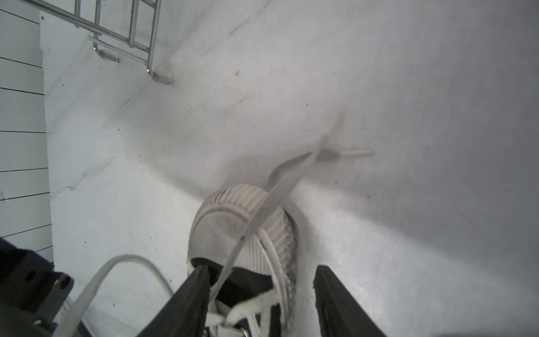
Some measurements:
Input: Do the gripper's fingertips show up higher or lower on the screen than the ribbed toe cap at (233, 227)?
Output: lower
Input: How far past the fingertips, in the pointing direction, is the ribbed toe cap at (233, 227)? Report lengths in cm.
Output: 2.8 cm
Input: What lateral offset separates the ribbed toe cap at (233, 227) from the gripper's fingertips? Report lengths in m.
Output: left: 0.019 m
